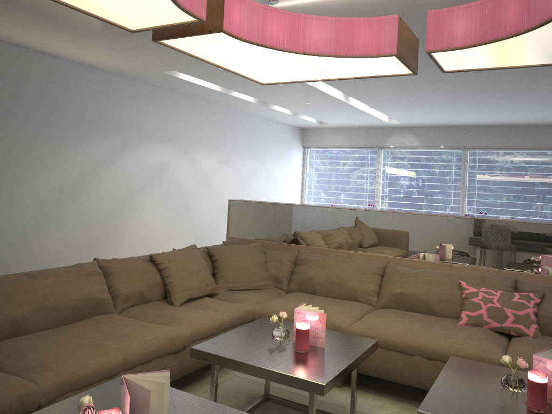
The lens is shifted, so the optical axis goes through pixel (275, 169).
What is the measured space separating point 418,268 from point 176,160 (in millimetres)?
4810

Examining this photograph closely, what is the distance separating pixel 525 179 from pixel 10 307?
8.99 m

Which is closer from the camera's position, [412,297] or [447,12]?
[447,12]

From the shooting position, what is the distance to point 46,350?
80.4 inches

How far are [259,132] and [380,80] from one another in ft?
13.1

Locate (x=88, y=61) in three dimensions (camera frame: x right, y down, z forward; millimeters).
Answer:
(-2223, -1279, 5657)

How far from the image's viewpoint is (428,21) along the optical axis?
2503mm

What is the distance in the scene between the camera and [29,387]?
173 cm

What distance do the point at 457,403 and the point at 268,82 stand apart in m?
2.42

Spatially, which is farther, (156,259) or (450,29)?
(156,259)

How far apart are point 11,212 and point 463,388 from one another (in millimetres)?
4853

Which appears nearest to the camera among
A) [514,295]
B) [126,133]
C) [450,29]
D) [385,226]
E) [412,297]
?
[450,29]

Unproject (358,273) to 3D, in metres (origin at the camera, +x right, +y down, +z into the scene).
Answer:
(0.57, 0.71, 3.27)

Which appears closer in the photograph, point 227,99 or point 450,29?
point 450,29

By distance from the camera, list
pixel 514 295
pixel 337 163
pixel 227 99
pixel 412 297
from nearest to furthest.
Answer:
1. pixel 514 295
2. pixel 412 297
3. pixel 227 99
4. pixel 337 163

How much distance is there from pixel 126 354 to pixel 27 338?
1.55 ft

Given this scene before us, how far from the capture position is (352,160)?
1065 centimetres

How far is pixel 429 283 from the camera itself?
300 centimetres

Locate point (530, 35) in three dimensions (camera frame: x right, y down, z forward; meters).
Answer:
(1.16, -0.61, 2.18)

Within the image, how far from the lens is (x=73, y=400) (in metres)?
1.58

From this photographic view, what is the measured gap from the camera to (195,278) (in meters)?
3.06

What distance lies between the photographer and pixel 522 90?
235 inches

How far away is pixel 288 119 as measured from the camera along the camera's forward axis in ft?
32.0
